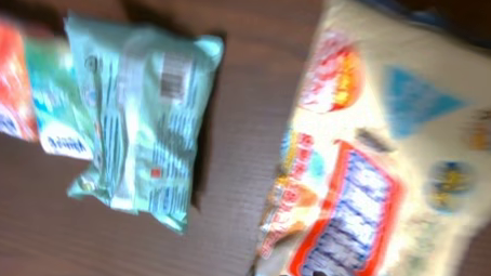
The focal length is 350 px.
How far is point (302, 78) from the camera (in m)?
0.202
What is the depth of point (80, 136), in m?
0.213
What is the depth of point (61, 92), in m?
0.202
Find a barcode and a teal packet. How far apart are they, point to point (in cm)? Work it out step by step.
Barcode: pixel (174, 67), depth ≈ 19.6 cm
Teal packet: pixel (146, 69), depth ≈ 19.0 cm
Offset across the image ≈ 1.4 cm
Depth offset = 19.6 − 19.0 = 0.6 cm
Total distance = √(offset across the image² + depth offset²) = √(1.4² + 0.6²) = 1.5 cm
